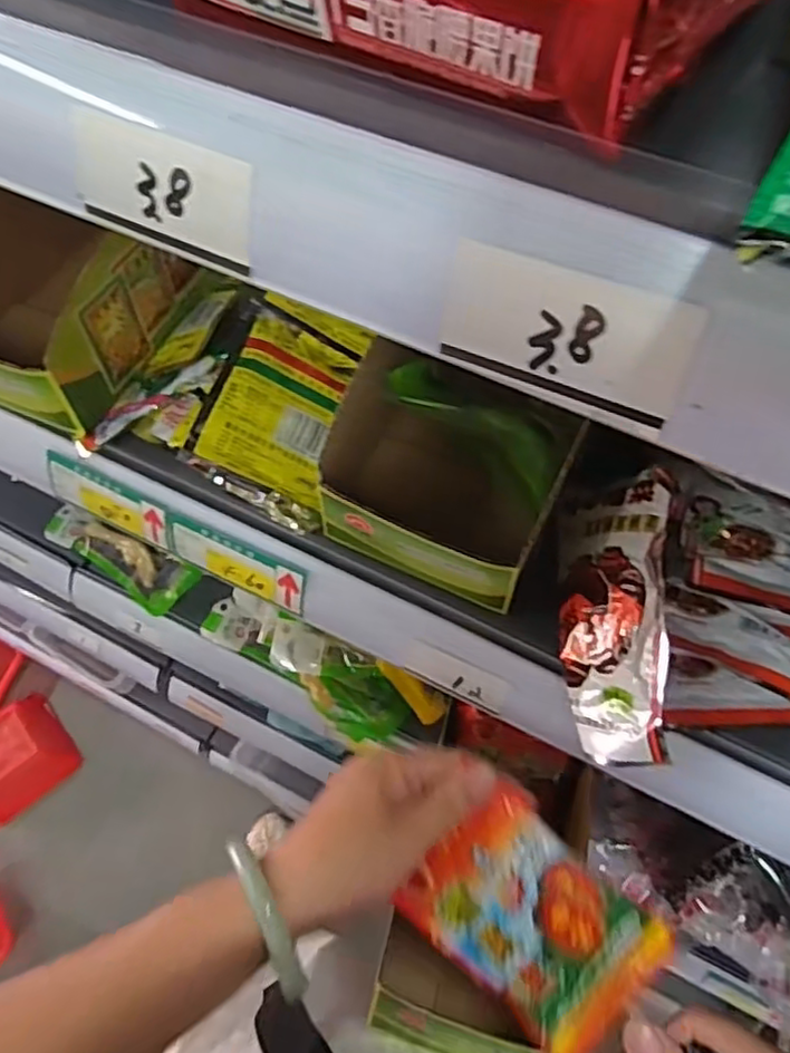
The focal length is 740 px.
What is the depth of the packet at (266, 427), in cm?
40.5
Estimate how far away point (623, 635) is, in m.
0.34
